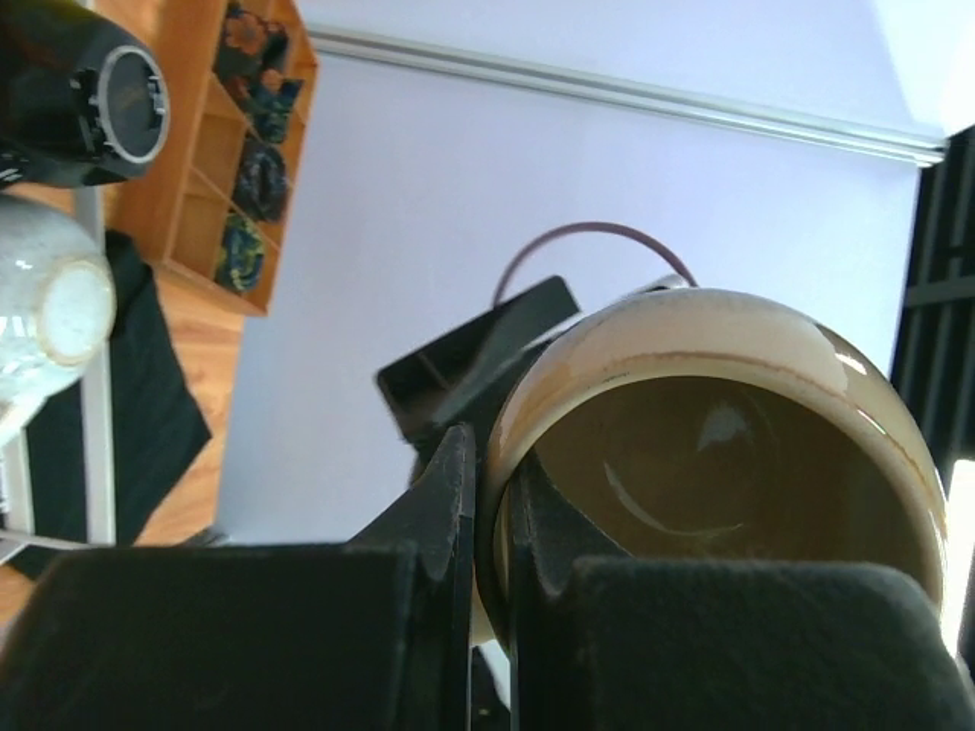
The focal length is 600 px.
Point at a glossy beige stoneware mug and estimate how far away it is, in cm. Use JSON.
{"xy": [712, 425], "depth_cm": 15.5}
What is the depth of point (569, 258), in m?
0.874
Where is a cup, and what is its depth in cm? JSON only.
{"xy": [55, 277], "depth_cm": 25.3}
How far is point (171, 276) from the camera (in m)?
0.534
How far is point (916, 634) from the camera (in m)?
0.033
